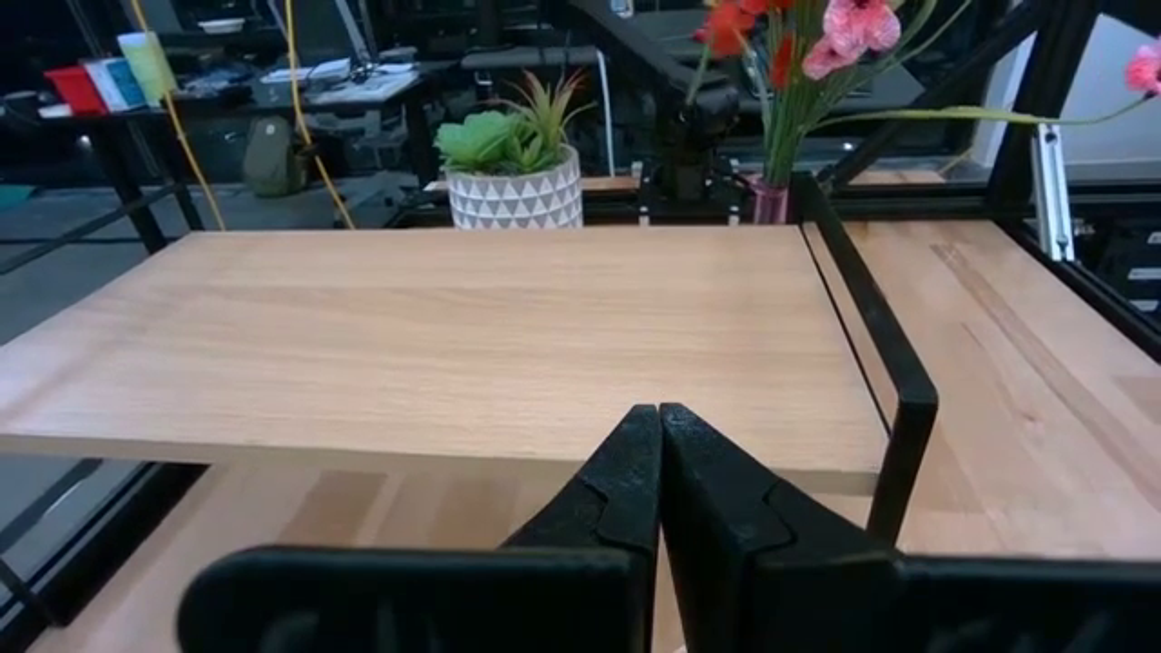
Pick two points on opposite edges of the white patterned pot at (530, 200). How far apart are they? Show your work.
Actual size ≈ 12.5 cm
Edges: (448, 186), (579, 186)
Size in pixels = 579 − 448 = 131 px
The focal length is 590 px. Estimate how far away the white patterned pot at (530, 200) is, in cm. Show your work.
Depth = focal length × actual size / size in pixels = 590 × 12.5 / 131 = 56.3 cm
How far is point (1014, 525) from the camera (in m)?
0.338
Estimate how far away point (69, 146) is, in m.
3.281
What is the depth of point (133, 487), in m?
0.378
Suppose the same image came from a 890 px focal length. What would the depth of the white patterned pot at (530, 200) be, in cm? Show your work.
Depth = focal length × actual size / size in pixels = 890 × 12.5 / 131 = 84.9 cm
